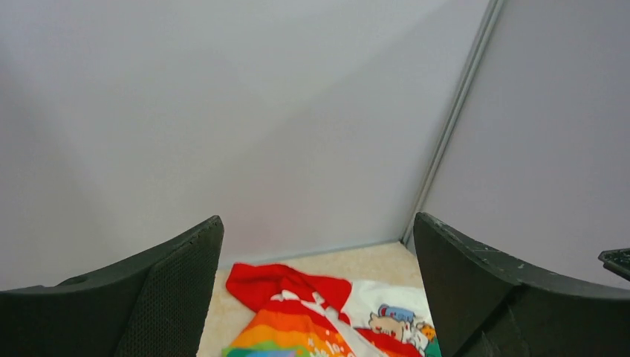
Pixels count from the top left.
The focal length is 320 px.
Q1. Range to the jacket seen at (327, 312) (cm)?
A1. About 74.7cm.

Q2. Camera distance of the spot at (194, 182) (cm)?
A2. About 70.3cm.

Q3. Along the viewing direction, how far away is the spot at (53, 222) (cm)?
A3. About 60.4cm.

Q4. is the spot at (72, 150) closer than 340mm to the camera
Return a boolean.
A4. False

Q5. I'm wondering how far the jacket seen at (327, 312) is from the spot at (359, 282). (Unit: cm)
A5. About 13.9cm.

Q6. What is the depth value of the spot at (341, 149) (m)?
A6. About 0.861m.

